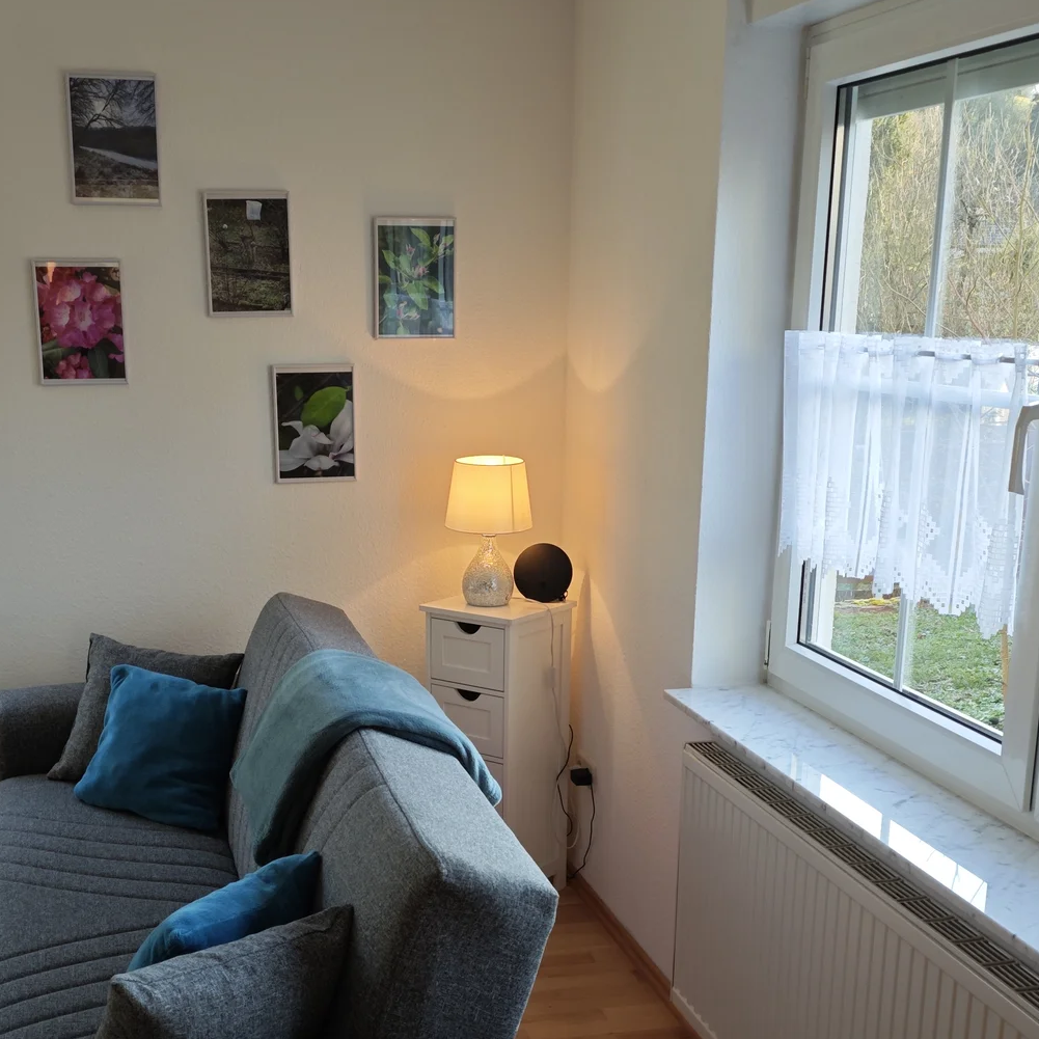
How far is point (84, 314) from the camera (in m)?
3.714
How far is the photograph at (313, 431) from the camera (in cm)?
390.2
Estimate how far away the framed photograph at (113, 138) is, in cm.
363.2
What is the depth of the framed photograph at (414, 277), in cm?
385.2
